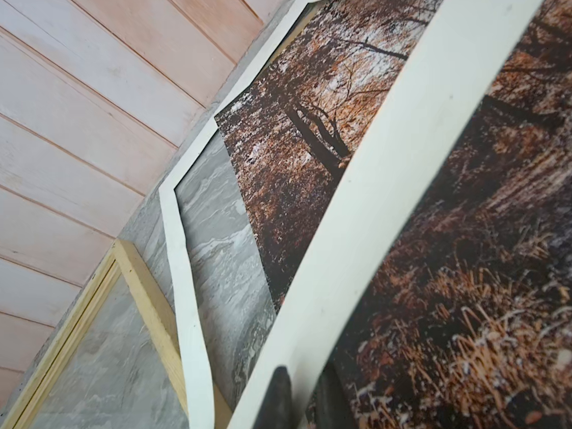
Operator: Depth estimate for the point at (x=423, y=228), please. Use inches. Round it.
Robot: approx. 7 inches
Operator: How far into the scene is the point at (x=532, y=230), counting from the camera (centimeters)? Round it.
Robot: approx. 14 centimeters
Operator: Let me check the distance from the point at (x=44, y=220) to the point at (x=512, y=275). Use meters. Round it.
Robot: approx. 0.50 meters
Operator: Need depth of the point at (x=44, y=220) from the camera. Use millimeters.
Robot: approx. 447 millimeters
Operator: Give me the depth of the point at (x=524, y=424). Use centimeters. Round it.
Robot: approx. 12 centimeters
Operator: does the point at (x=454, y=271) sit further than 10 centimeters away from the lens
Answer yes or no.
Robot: yes
